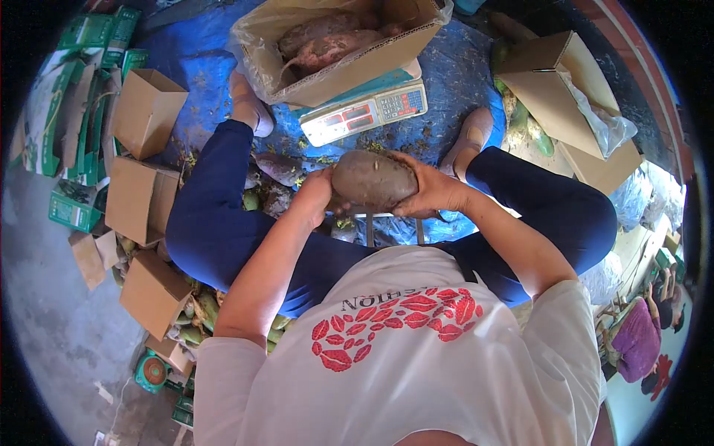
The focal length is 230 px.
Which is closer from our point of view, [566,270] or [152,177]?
[566,270]

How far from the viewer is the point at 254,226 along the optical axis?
319 mm

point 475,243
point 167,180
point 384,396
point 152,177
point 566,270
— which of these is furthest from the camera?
point 167,180

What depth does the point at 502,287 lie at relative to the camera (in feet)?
1.07

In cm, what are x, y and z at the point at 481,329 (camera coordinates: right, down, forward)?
(12.2, 9.2, 17.6)

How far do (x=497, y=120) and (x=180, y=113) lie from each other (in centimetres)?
100.6

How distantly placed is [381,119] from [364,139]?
80 millimetres

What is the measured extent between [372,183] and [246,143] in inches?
12.84

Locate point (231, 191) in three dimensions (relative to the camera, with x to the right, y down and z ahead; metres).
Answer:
(-0.212, -0.071, 0.363)

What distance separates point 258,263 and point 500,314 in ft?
0.99

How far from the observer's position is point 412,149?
0.58m

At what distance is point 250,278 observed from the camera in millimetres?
284

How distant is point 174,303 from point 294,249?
0.65 metres

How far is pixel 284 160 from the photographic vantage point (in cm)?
59.7

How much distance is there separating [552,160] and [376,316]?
79.9cm

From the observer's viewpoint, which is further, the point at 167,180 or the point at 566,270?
the point at 167,180

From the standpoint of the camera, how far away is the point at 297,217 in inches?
12.15

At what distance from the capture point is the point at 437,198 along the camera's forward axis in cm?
30.2

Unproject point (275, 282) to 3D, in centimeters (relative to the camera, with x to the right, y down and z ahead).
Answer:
(-10.4, 6.9, 29.6)

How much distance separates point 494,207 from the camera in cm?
27.5

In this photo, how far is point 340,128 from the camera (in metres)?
0.54

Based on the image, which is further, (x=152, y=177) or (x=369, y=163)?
(x=152, y=177)

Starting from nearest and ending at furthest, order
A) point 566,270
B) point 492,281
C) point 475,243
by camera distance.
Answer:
point 566,270, point 492,281, point 475,243
